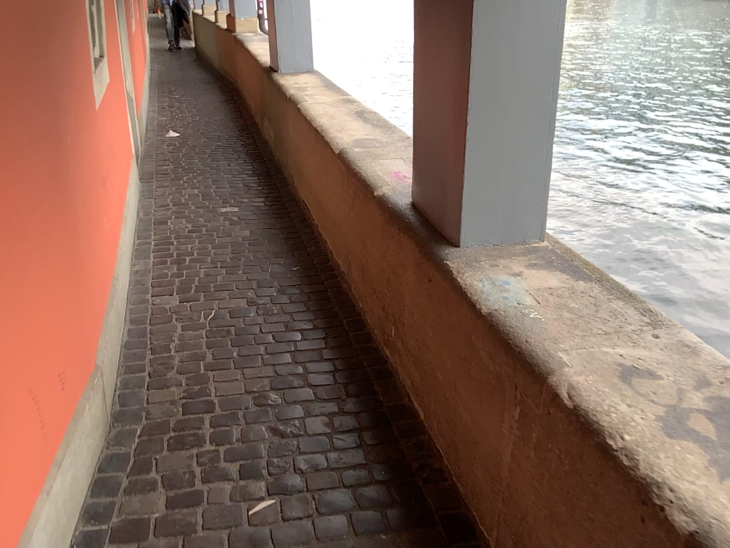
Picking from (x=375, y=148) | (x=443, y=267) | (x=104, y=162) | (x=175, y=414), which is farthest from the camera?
(x=375, y=148)

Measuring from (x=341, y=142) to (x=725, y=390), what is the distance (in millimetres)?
2294

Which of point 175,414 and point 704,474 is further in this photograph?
point 175,414

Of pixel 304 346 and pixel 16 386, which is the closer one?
pixel 16 386

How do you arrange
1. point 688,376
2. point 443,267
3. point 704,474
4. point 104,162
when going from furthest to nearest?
point 104,162 > point 443,267 > point 688,376 > point 704,474

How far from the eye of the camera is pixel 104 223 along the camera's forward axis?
2.68m

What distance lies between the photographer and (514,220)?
2.17m

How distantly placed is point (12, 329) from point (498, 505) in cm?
118

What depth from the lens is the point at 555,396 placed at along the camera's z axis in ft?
4.78

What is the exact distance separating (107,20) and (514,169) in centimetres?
232

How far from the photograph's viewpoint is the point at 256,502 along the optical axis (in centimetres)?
199

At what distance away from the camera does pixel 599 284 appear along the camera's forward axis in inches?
76.4

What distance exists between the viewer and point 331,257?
143 inches

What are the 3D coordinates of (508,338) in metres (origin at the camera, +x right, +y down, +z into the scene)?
(0.33, 0.15, 1.67)

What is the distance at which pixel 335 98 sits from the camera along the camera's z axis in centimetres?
456

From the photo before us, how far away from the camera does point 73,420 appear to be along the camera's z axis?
6.35 ft

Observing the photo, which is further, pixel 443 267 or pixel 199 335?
pixel 199 335

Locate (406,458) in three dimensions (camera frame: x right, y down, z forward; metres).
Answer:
(0.12, 0.55, 2.18)

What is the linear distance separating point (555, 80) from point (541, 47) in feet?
0.37

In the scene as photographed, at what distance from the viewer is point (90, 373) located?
2.14 m

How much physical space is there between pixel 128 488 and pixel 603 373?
133 centimetres

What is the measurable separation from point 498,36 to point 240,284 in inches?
73.0

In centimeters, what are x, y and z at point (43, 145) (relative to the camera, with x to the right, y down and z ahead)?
(-79, -32, 175)
